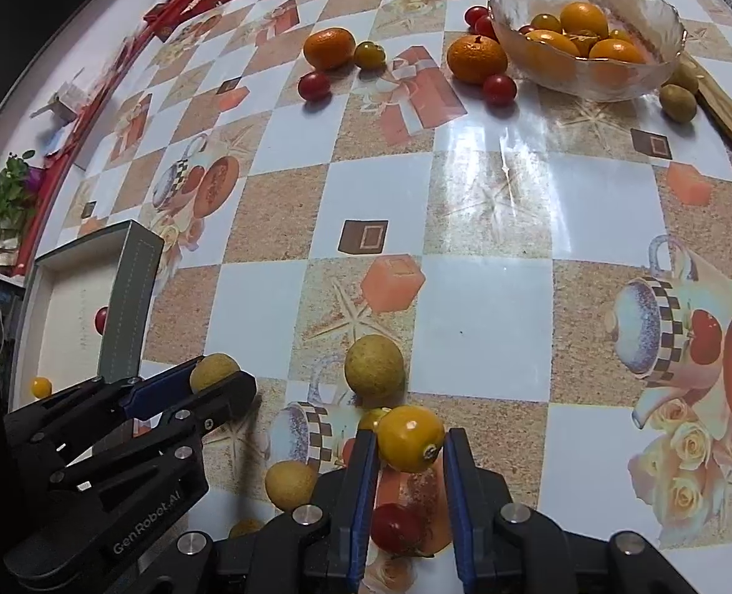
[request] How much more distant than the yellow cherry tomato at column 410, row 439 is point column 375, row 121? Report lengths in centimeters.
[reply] 12.0 centimeters, approximately.
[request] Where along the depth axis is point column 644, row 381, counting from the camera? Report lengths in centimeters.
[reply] About 13.1 centimeters.
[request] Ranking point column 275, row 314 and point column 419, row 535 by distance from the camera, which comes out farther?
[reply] Point column 275, row 314 sits farther back.
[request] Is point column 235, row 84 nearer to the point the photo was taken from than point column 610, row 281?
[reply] no
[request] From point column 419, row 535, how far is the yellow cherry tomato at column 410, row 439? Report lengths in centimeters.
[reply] Close to 6.1 centimeters.
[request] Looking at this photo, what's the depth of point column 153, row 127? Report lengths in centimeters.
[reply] I'd estimate 34.5 centimeters.
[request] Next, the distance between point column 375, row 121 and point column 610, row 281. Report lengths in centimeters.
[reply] Close to 16.8 centimeters.
